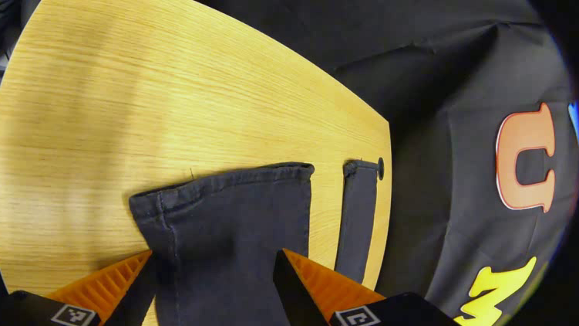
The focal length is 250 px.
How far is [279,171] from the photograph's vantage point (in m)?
0.216

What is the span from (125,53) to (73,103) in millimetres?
50

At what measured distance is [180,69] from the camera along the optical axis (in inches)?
5.78

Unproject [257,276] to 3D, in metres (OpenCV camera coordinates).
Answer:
(-0.021, 0.109, 0.189)

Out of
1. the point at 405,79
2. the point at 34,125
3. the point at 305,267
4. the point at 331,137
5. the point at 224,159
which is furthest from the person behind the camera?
the point at 405,79

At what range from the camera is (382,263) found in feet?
2.133

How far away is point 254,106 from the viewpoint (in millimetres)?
208

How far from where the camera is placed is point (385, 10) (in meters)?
0.525

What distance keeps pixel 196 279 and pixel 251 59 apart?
21.4cm

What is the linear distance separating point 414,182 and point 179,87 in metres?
0.652

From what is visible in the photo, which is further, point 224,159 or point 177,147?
point 224,159

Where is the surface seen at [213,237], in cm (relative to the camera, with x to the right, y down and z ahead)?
(-4.9, 5.9, 15.6)

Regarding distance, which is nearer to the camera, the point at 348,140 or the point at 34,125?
the point at 34,125

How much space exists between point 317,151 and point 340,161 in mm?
69

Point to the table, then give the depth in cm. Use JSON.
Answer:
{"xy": [131, 100], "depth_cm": 11.8}

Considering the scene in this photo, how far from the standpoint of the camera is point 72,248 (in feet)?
0.277

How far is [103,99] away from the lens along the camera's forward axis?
103 millimetres

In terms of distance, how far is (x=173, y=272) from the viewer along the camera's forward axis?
0.129 m
